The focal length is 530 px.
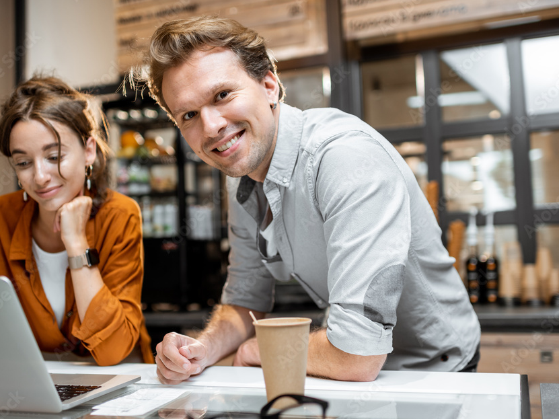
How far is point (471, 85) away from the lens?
9.28 ft

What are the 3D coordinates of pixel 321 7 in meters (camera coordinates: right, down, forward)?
(0.22, -1.07, 2.84)

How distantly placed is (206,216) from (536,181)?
1.72m

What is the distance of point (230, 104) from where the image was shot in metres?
1.11

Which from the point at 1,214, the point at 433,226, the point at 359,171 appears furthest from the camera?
the point at 1,214

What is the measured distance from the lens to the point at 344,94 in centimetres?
283

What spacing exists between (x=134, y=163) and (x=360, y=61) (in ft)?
4.52

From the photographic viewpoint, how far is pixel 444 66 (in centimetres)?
287

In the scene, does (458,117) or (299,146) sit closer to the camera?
(299,146)

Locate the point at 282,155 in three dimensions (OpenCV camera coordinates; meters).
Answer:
(0.01, -0.12, 1.16)

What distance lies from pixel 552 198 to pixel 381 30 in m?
1.19

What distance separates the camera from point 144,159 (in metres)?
2.94

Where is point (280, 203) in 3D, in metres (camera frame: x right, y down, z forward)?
(0.00, -0.01, 1.20)

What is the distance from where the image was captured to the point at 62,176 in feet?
4.45

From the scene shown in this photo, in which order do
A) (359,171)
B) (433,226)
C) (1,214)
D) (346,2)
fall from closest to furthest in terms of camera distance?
(359,171) < (433,226) < (1,214) < (346,2)

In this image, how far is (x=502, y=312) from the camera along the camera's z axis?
2.26 metres

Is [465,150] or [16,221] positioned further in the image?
[465,150]

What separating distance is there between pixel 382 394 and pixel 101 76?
2.82m

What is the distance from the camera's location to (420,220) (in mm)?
1149

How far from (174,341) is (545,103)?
7.83 ft

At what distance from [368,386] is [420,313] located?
13.0 inches

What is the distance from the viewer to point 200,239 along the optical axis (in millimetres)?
2832

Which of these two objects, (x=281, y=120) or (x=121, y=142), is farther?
(x=121, y=142)
